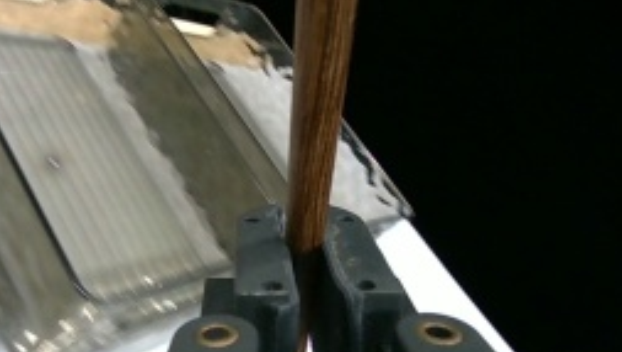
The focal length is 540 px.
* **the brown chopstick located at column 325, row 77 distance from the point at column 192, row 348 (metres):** 0.041
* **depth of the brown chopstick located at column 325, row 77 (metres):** 0.076
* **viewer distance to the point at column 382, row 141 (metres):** 1.325
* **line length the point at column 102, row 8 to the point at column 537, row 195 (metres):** 1.003
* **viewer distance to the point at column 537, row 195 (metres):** 1.174
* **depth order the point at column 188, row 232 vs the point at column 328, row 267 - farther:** point at column 188, row 232
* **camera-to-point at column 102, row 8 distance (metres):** 0.419
